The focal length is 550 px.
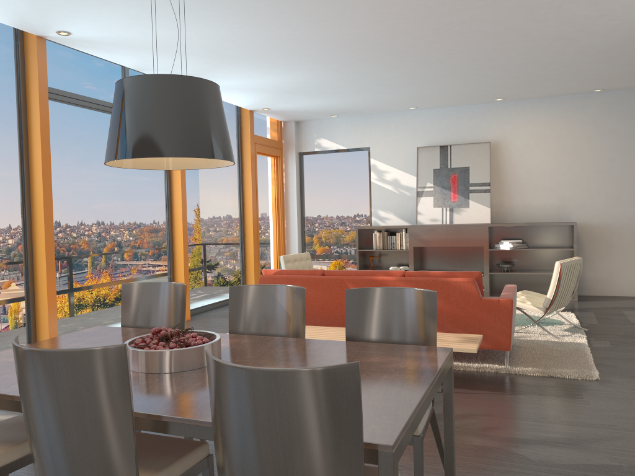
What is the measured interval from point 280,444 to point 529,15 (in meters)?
4.88

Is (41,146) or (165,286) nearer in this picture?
(165,286)

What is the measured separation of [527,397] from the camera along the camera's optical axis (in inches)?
157

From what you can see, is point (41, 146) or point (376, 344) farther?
point (41, 146)

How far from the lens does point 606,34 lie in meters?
5.66

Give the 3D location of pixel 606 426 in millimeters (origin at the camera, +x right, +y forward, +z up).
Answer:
(1793, 3415, -1199)

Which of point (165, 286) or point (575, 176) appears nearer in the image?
point (165, 286)

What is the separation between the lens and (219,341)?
8.21ft

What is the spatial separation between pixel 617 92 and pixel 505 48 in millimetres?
3426

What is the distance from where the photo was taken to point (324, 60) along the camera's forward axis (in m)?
6.33

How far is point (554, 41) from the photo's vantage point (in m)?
5.84

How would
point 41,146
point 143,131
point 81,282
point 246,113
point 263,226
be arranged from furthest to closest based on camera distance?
point 263,226, point 246,113, point 81,282, point 41,146, point 143,131

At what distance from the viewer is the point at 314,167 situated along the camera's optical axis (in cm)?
1034

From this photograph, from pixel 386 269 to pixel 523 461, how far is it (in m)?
6.58

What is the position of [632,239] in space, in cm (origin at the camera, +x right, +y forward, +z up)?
(479, 837, -10)

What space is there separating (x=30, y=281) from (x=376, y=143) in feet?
20.5

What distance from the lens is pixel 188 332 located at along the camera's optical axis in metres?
2.68

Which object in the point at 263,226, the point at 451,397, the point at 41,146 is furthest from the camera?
the point at 263,226

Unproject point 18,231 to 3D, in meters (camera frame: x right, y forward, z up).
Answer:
(-2.85, 5.24, 0.02)

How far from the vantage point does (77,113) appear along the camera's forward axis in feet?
19.5

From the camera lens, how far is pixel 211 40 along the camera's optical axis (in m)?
5.52

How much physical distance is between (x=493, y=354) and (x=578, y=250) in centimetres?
443

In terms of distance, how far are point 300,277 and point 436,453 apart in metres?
2.35
